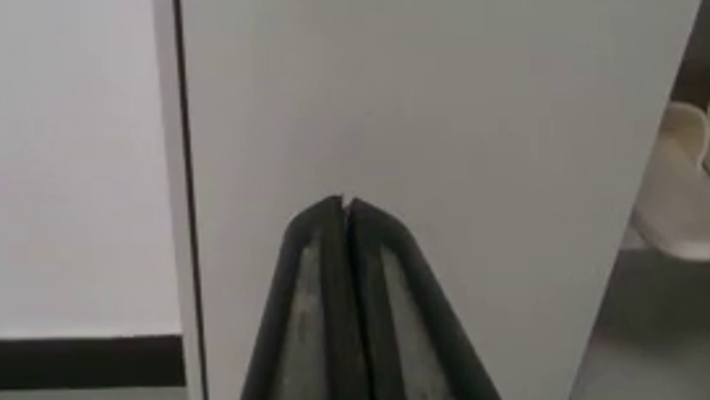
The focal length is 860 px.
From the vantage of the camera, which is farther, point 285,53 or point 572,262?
point 572,262

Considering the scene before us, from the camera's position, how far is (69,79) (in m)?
0.652

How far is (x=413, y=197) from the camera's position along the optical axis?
43.6 centimetres

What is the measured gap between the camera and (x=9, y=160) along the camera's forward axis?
0.684 metres

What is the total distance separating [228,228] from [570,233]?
183mm

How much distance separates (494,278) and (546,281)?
31 millimetres

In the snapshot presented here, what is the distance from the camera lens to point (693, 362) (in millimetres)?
756

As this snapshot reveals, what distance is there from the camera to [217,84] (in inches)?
14.96

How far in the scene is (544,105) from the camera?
0.419m

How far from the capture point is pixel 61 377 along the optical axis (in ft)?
2.677

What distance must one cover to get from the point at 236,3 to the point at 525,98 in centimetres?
14.4

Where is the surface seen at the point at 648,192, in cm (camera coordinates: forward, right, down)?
(58.5, 19.1, -0.4)

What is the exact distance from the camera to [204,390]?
19.49 inches

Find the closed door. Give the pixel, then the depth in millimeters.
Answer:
[434, 19], 383 millimeters

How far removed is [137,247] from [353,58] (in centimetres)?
42.6

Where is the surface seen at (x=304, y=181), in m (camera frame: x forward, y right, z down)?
(0.419, -0.026, -0.008)

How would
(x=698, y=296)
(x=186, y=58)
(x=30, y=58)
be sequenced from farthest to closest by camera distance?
(x=698, y=296), (x=30, y=58), (x=186, y=58)

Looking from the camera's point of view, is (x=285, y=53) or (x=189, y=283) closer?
(x=285, y=53)
